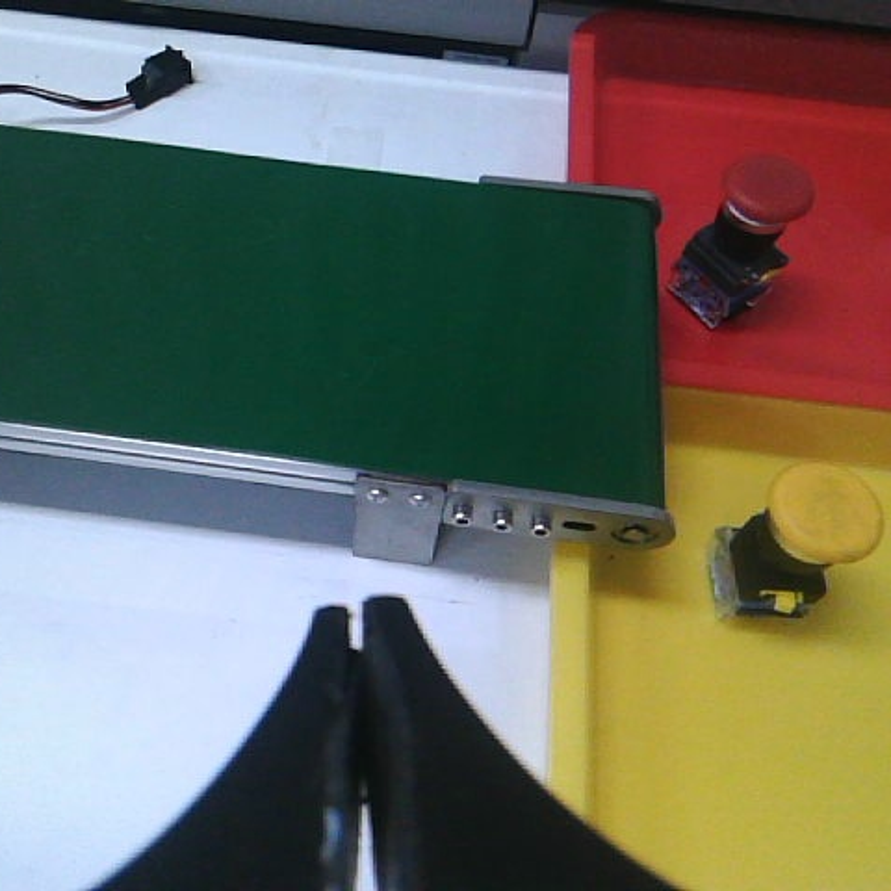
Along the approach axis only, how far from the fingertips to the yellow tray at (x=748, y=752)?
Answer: 17.5 centimetres
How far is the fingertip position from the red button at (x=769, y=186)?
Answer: 34.7 centimetres
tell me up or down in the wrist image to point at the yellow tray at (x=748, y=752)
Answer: down
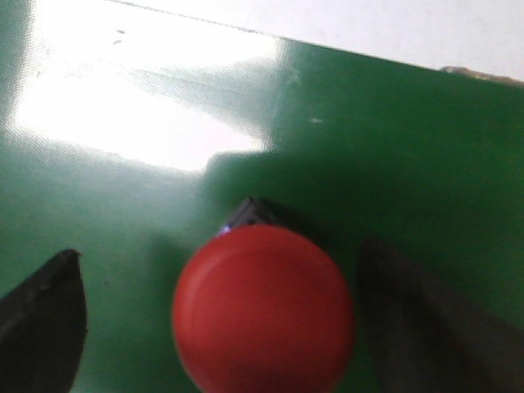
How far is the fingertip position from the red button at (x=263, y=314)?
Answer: 2.2 centimetres
